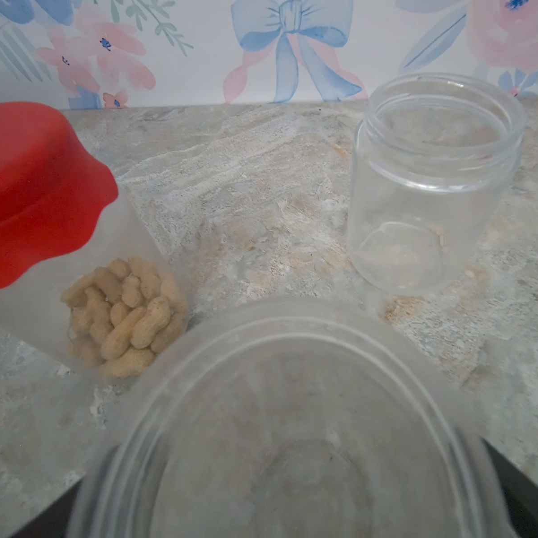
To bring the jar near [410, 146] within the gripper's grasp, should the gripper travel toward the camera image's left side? No
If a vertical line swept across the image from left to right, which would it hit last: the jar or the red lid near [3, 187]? The jar
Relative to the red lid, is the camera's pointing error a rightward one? Yes
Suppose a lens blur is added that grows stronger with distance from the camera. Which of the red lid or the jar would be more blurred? The jar
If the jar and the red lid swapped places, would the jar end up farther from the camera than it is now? No
